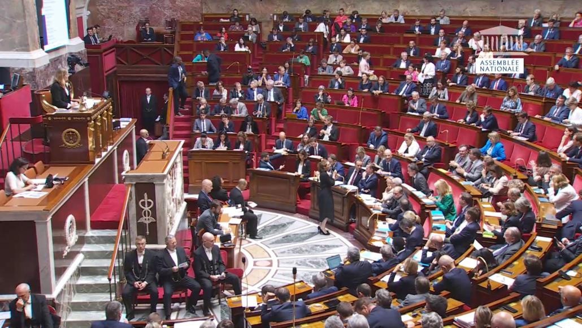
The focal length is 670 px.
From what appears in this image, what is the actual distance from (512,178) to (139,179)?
5.16 meters

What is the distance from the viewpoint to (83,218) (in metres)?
8.21

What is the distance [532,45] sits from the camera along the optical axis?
15.3 metres

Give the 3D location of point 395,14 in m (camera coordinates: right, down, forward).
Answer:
(2.89, -4.14, 18.52)

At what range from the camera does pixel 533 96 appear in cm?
1236

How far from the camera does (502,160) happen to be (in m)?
10.9

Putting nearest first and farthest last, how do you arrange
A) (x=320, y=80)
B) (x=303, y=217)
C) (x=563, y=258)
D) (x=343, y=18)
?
(x=563, y=258), (x=303, y=217), (x=320, y=80), (x=343, y=18)

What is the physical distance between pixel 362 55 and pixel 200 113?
4393mm

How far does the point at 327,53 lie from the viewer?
17.5 meters

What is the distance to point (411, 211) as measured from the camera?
341 inches

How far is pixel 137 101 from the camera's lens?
17.4m

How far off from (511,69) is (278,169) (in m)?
4.54

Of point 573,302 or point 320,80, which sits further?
point 320,80

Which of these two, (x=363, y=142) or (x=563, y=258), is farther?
(x=363, y=142)

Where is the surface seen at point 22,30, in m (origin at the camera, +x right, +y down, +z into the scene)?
(-4.33, -2.15, 10.77)

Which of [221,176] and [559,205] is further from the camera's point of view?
[221,176]

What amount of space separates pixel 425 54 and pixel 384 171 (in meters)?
5.38

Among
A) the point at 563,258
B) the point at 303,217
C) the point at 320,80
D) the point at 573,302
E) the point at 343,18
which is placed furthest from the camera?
the point at 343,18

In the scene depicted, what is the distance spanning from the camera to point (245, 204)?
11.1 metres

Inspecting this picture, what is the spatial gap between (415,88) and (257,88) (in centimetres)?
339

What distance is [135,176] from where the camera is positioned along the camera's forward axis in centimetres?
820

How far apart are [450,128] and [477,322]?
7.31 metres

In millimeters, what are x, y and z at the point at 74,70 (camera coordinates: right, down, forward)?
(-4591, -1969, 14164)
